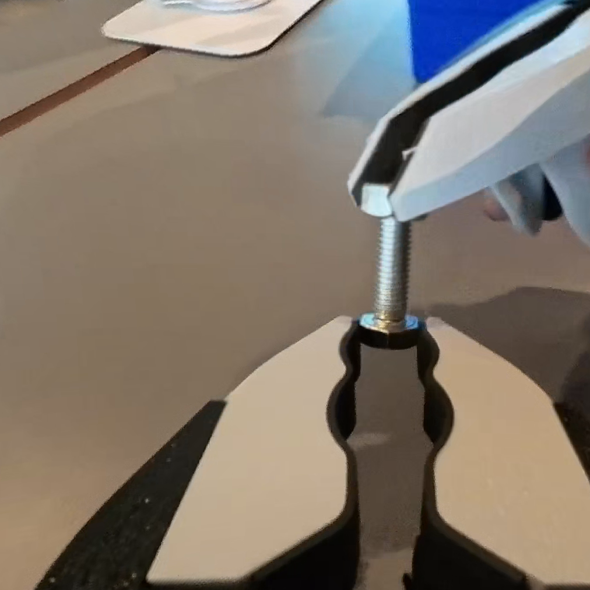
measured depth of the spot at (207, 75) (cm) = 43.5
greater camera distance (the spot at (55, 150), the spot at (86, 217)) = spot at (55, 150)
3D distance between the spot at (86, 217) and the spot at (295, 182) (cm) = 12.6
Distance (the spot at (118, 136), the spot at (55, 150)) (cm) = 4.2
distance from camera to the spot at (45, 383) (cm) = 23.9
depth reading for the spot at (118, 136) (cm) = 38.3
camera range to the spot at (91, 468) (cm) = 20.3
